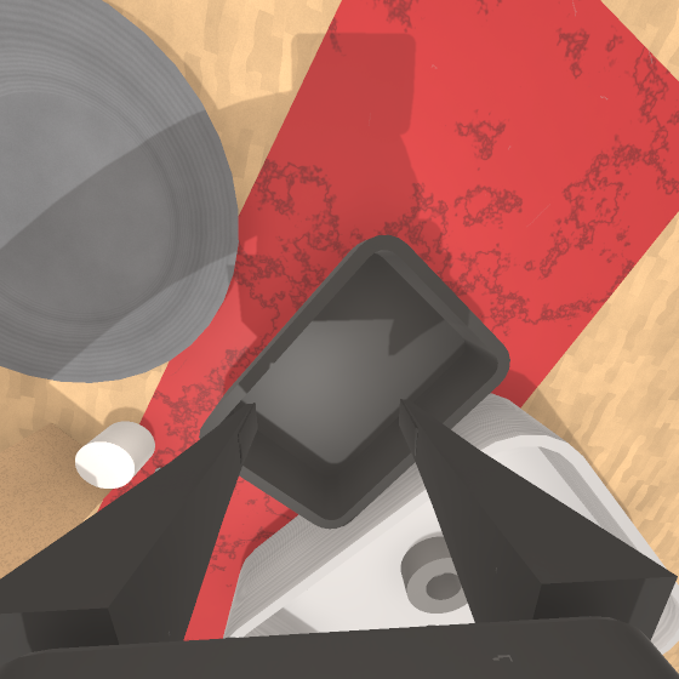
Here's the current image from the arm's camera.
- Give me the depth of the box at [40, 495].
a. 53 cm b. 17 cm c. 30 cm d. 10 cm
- b
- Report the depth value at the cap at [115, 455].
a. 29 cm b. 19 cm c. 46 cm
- b
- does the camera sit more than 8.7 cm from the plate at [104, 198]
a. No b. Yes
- b
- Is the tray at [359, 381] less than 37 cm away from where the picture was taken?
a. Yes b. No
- a
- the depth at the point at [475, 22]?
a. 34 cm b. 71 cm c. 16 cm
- c
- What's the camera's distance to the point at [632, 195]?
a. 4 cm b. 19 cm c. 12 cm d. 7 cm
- b
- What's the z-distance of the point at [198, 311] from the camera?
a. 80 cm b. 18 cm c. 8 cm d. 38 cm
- b
